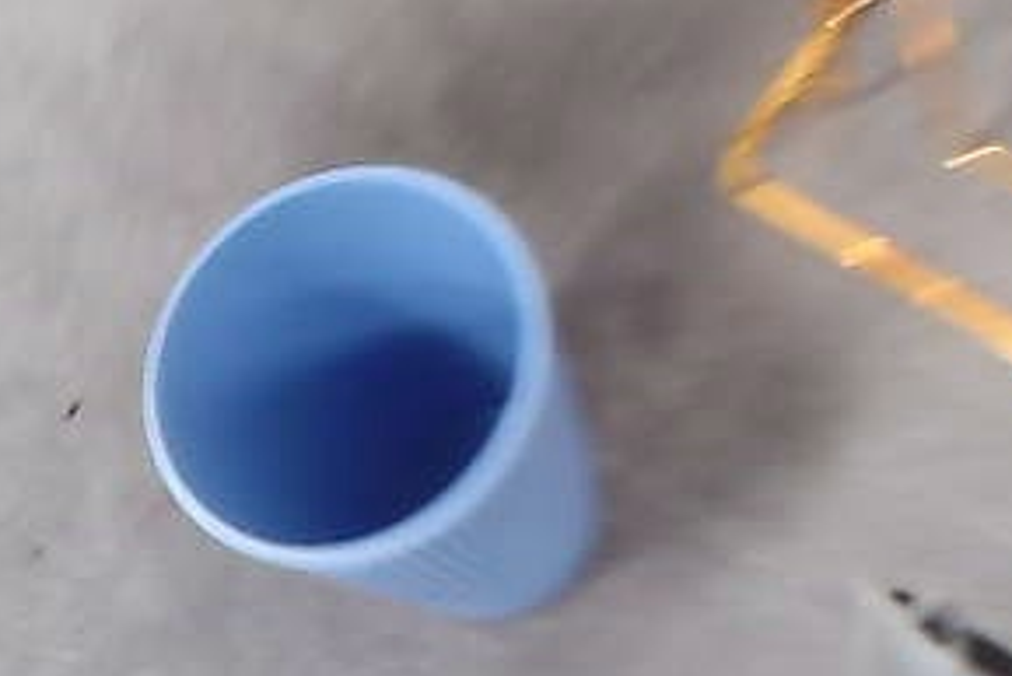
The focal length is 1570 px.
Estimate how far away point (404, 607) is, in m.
0.390
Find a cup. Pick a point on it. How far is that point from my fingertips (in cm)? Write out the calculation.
Where the fingertips would meet: pixel (418, 625), depth ~ 13.4 cm
Cup: pixel (365, 422), depth ~ 37.6 cm
Forward = object depth - fingertip depth = 37.6 - 13.4 = 24.2 cm
Right of the fingertips ~ -1.3 cm
Down from the fingertips ~ -0.2 cm
Straight-line distance = sqrt(forward**2 + right**2 + down**2) = sqrt(24.2**2 + (-1.3)**2 + (-0.2)**2) = 24.2 cm
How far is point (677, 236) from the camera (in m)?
0.407
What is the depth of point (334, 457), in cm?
36.6
